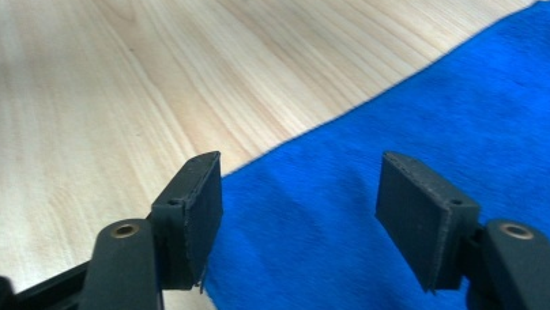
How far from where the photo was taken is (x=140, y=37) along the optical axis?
0.185 metres

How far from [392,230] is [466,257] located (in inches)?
0.89

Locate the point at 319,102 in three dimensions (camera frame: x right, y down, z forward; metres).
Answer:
(0.023, -0.027, 0.152)

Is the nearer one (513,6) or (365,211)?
(365,211)

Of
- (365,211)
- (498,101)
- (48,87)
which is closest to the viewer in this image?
(365,211)

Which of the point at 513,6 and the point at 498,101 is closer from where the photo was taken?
the point at 498,101

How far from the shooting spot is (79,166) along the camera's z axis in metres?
0.142

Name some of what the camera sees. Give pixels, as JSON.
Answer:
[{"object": "cloth", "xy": [396, 147]}]

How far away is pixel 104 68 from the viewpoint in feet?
0.570

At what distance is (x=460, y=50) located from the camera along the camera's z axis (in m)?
0.163

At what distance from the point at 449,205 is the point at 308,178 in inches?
2.79

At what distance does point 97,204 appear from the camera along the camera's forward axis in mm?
132

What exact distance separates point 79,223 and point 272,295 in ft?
0.292

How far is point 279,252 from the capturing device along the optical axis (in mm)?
117

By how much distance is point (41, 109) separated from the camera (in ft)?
0.527

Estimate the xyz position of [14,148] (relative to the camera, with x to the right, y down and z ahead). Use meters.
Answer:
(-0.132, -0.003, 0.149)

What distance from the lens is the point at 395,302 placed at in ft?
0.348
